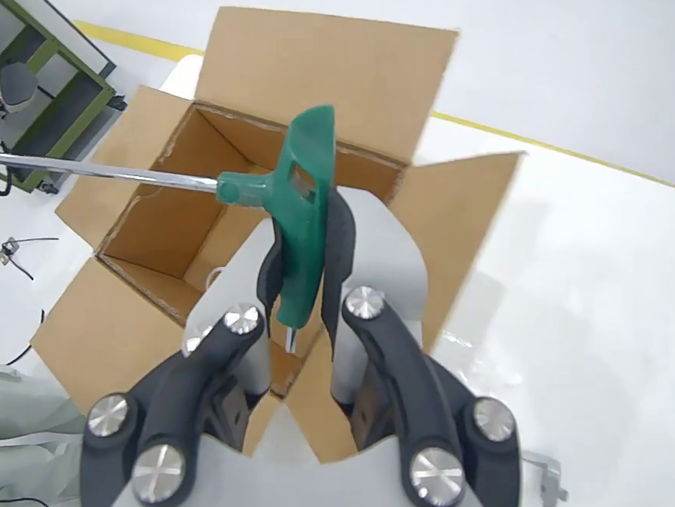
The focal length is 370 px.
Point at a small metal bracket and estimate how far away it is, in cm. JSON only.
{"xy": [549, 479], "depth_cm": 31.3}
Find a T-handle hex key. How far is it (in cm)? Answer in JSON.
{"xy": [303, 198], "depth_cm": 12.2}
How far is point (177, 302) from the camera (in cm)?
41.2
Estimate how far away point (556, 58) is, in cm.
112.4
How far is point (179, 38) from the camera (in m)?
1.872
